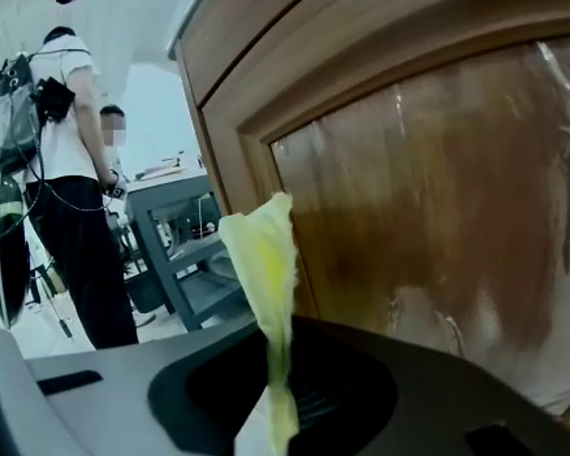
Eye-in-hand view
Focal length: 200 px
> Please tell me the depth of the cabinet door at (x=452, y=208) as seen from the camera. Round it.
about 6 centimeters
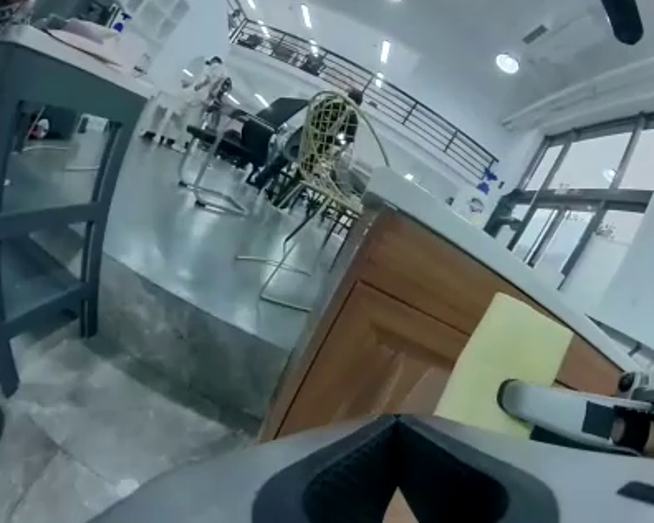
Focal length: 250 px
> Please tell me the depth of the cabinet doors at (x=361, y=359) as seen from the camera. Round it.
about 25 centimeters
